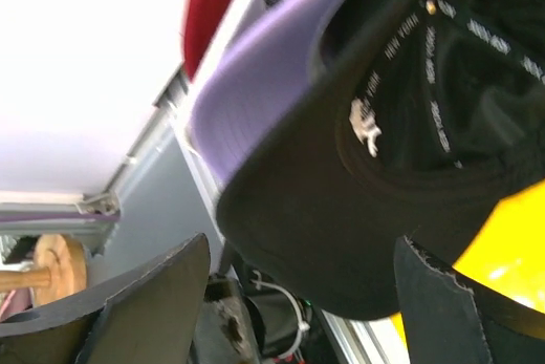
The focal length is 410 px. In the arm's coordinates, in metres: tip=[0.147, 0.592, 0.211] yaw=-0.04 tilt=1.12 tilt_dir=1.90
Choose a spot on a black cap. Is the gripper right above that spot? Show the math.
Black cap: at (328, 228)
Where the gripper would land: (448, 247)
Error right in the image ≈ -0.040 m
Error up in the image ≈ 0.010 m
Image right, in the arm's axes = (cos(yaw), sin(yaw)) = (cos(-0.04), sin(-0.04)) = (0.999, -0.040)
Image up, in the arm's axes = (-sin(yaw), cos(yaw)) = (0.040, 0.999)
Move = error right × image right + error up × image up = -0.040 × (0.999, -0.040) + 0.010 × (0.040, 0.999) = (-0.040, 0.012) m
Target = tip + move = (0.147, 0.592) + (-0.040, 0.012) = (0.107, 0.604) m
Length of the move = √((-0.040)² + 0.012²) = 0.042 m
Lined up (within 0.02 m)? 0.042 ≥ 0.02, so no
